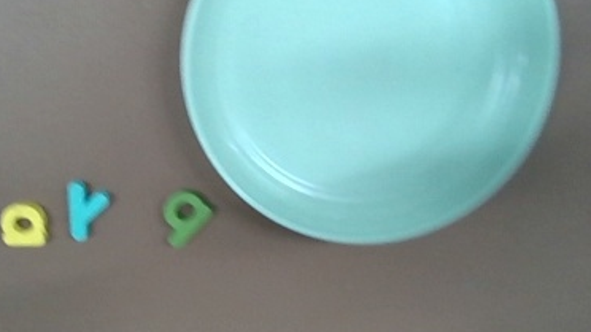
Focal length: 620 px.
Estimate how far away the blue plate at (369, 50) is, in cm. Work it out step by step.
True size: about 19.9 cm
Edges: (181, 54), (558, 54)
Size in pixels = 558 - 181 = 377 px
Distance from the camera = focal length * true size / size in pixels = 620 * 19.9 / 377 = 32.7 cm
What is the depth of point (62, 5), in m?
0.338
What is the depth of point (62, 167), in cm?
36.0
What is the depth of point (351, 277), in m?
0.379
